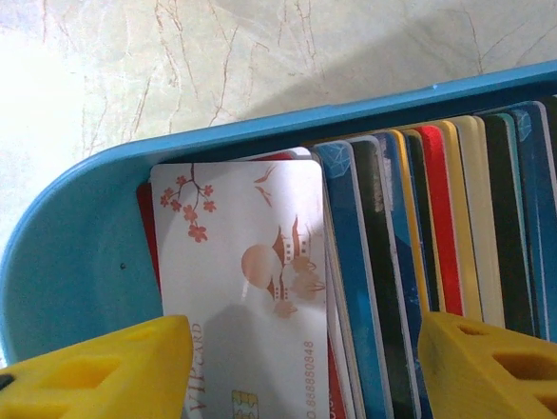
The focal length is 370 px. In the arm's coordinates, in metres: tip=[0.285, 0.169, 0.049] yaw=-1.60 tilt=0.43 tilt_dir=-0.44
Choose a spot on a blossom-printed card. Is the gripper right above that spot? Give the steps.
Blossom-printed card: pixel (240, 225)
Where the gripper would land: (298, 319)
Offset right in the picture ≈ -0.015 m
Offset up in the picture ≈ 0.027 m
Picture right, in the arm's axes = (cos(yaw), sin(yaw)) = (cos(-1.60), sin(-1.60)) = (-0.029, -1.000)
Picture up, in the arm's axes = (-sin(yaw), cos(yaw)) = (1.000, -0.029)
Move = offset right · picture right + offset up · picture up = -0.015 · (-0.029, -1.000) + 0.027 · (1.000, -0.029) = (0.027, 0.014) m
Target = tip + move = (0.285, 0.169) + (0.027, 0.014) = (0.312, 0.183) m
Length of the move = √(0.027² + 0.014²) = 0.030 m
Lined up (within 0.02 m)? 0.030 ≥ 0.02, so no
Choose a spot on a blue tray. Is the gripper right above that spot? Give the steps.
Blue tray: pixel (77, 275)
Where the gripper would land: (298, 319)
Offset right in the picture ≈ -0.060 m
Offset up in the picture ≈ 0.013 m
Picture right, in the arm's axes = (cos(yaw), sin(yaw)) = (cos(-1.60), sin(-1.60)) = (-0.029, -1.000)
Picture up, in the arm's axes = (-sin(yaw), cos(yaw)) = (1.000, -0.029)
Move = offset right · picture right + offset up · picture up = -0.060 · (-0.029, -1.000) + 0.013 · (1.000, -0.029) = (0.015, 0.060) m
Target = tip + move = (0.285, 0.169) + (0.015, 0.060) = (0.300, 0.229) m
Length of the move = √(0.015² + 0.060²) = 0.062 m
Lined up (within 0.02 m)? 0.062 ≥ 0.02, so no
